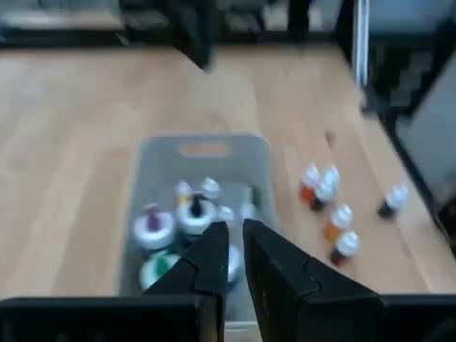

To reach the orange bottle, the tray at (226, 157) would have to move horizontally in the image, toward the right.
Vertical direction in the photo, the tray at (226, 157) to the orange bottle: down.
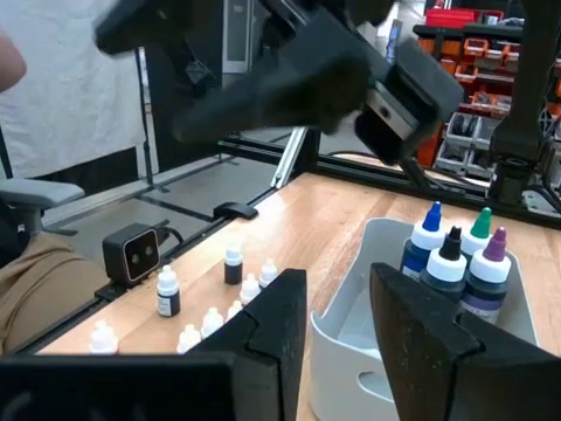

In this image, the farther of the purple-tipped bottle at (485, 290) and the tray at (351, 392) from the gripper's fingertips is the purple-tipped bottle.
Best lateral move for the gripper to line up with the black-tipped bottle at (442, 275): right.
